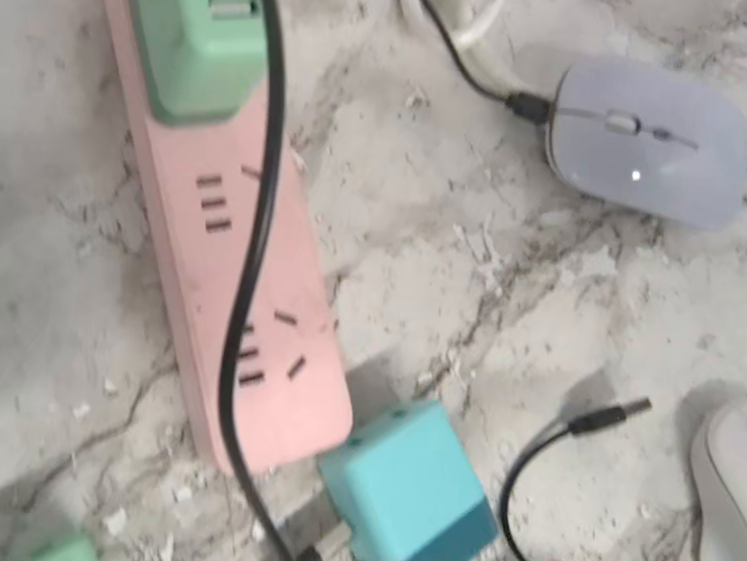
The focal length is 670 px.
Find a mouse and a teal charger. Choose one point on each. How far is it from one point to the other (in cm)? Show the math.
Mouse: at (646, 137), depth ≈ 27.7 cm
Teal charger: at (413, 505), depth ≈ 20.2 cm
Gap in the image plane ≈ 15.8 cm
Depth gap = 27.7 - 20.2 = 7.5 cm
Straight-line distance = √(gap in the image plane² + depth gap²) = √(15.8² + 7.5²) = 17.5 cm
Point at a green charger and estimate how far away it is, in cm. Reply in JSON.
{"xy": [199, 4], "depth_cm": 16.0}
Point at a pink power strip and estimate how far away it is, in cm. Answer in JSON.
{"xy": [192, 162], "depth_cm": 19.8}
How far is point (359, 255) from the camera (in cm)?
24.5
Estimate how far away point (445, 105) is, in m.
0.276
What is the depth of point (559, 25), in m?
0.314
